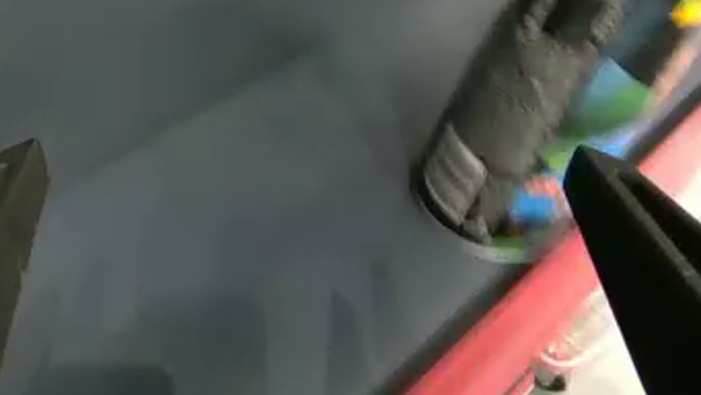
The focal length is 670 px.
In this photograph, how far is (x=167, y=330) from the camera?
233 millimetres

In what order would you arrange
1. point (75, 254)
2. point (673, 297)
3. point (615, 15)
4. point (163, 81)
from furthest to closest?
point (163, 81)
point (75, 254)
point (615, 15)
point (673, 297)

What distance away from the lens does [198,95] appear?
1.006 ft

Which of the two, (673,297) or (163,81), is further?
(163,81)

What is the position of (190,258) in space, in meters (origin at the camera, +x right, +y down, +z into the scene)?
(-0.061, 0.023, 0.252)

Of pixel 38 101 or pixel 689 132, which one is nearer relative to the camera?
pixel 38 101

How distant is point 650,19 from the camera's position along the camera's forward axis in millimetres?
197

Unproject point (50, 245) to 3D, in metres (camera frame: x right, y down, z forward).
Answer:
(-0.114, 0.019, 0.245)

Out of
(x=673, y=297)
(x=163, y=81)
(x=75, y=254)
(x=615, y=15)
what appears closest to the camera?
(x=673, y=297)

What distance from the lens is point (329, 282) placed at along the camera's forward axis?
0.256 meters

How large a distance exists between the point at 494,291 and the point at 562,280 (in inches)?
1.51

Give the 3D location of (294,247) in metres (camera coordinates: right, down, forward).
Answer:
(-0.022, 0.020, 0.264)

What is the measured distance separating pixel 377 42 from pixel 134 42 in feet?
0.401

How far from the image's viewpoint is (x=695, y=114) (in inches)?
14.04

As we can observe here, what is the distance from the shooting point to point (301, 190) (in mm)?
282

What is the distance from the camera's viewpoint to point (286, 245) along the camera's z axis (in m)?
0.263

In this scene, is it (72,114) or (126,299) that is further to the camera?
(72,114)

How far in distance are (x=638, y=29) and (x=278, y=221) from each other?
0.141m

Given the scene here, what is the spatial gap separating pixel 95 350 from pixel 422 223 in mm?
136

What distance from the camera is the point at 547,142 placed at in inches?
9.24

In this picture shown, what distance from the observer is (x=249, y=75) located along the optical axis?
32.1 centimetres

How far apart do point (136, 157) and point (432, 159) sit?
0.402 feet
